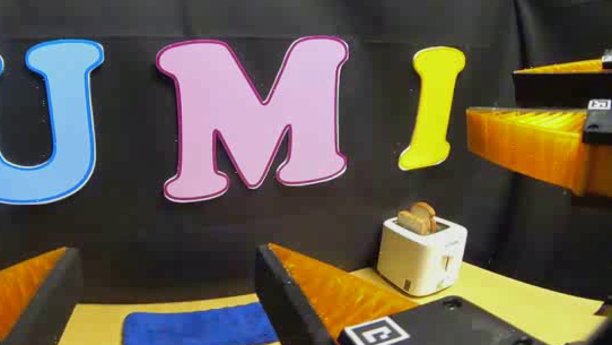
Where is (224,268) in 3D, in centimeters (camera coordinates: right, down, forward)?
(-14.8, 22.5, 71.5)

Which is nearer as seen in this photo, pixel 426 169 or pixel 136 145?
pixel 136 145

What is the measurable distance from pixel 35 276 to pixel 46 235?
1.841 ft

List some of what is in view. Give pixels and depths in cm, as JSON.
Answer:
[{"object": "blue cloth", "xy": [195, 330], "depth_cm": 66.4}, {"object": "white toaster", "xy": [420, 252], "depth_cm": 74.0}]

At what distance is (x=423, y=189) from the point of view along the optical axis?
882mm

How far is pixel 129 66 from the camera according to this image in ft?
1.640

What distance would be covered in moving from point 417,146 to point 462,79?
0.227m

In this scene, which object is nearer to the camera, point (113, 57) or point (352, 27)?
point (113, 57)

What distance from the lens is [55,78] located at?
448 mm

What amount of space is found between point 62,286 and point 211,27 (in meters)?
0.538

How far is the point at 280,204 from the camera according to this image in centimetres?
70.9

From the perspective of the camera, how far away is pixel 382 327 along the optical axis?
0.304 ft

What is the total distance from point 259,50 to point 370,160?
1.150 feet

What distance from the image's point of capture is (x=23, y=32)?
400mm

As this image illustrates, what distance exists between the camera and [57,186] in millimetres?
505

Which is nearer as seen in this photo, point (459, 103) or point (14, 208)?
point (14, 208)

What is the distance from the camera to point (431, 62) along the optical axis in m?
0.769

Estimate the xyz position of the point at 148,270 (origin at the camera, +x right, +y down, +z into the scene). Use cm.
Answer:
(-28.2, 23.1, 65.1)
